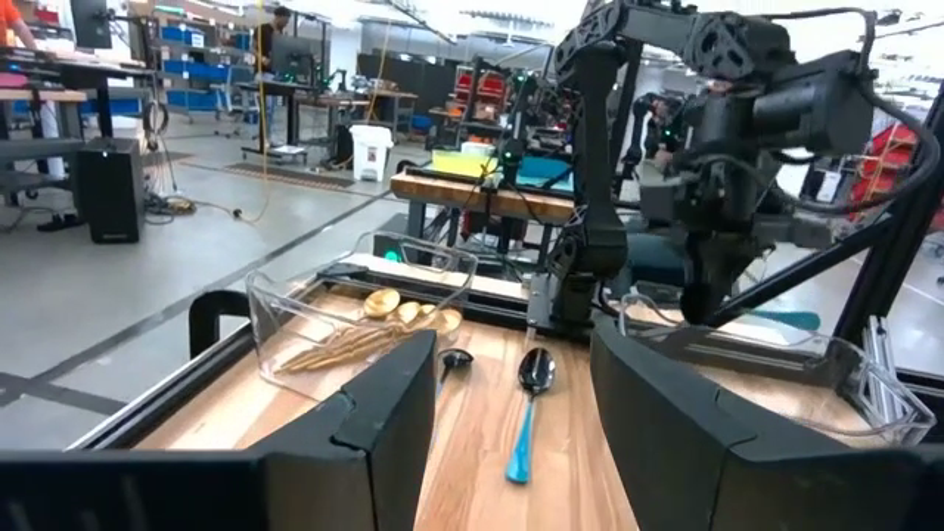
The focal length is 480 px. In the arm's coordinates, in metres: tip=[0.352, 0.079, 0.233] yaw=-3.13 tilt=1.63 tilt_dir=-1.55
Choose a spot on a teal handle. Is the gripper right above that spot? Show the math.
Teal handle: pixel (519, 465)
Where the gripper would land: below the image
Error right in the image ~ 0.060 m
Error up in the image ~ 0.257 m
Image right, in the arm's axes = (cos(yaw), sin(yaw)) = (cos(-3.13), sin(-3.13)) = (-1.000, -0.012)
Image up, in the arm's axes = (-sin(yaw), cos(yaw)) = (0.012, -1.000)
Move = error right * image right + error up * image up = 0.060 * (-1.000, -0.012) + 0.257 * (0.012, -1.000) = (-0.057, -0.258) m
Target = tip + move = (0.352, 0.079) + (-0.057, -0.258) = (0.295, -0.179) m
Distance to move = sqrt((-0.057)**2 + (-0.258)**2) = 0.264 m
Lined up (within 0.02 m)? 0.264 >= 0.02, so no
